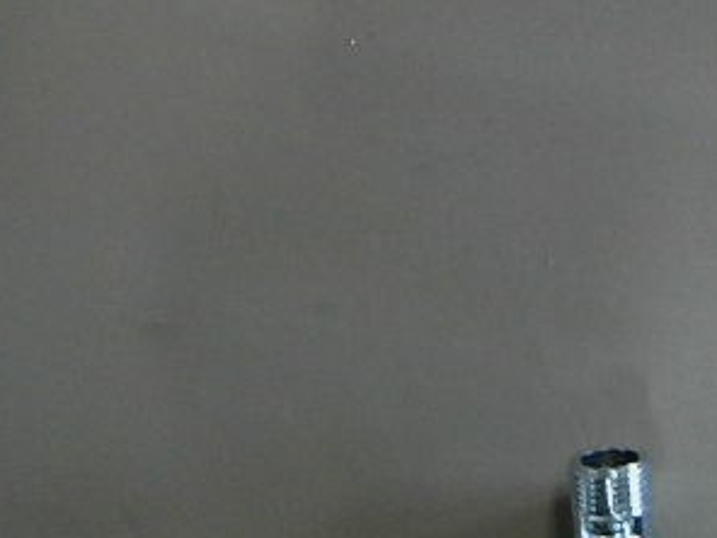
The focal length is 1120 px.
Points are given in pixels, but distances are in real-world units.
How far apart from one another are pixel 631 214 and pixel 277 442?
0.387 feet

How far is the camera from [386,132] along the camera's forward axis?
0.303m

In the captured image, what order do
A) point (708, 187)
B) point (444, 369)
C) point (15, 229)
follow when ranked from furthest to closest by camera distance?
point (15, 229), point (444, 369), point (708, 187)

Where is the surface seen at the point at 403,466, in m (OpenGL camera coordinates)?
(0.013, -0.055, -0.319)

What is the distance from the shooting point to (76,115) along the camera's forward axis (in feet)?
1.056

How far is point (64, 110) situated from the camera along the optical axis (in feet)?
1.058

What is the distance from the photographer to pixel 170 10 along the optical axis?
1.020 feet

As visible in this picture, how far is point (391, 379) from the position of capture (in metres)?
0.315

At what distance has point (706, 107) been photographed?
0.929 feet

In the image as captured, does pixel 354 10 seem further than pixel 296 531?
No

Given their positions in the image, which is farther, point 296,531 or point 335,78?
point 296,531

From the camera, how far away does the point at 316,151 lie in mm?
309

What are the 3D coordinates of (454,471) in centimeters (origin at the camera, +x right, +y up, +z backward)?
(2.7, -5.6, -31.6)

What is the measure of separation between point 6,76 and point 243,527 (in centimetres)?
14.3

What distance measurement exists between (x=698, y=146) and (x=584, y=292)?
50 millimetres

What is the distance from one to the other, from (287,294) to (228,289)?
0.054 ft

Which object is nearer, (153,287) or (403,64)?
(403,64)

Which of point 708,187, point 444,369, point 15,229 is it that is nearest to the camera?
point 708,187

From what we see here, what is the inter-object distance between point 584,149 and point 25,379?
17.2cm

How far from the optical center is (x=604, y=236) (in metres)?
0.295

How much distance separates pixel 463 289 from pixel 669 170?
64mm

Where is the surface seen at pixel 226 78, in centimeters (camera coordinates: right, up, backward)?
(-3.6, 5.2, -31.1)

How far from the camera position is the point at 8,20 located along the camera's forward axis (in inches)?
12.67
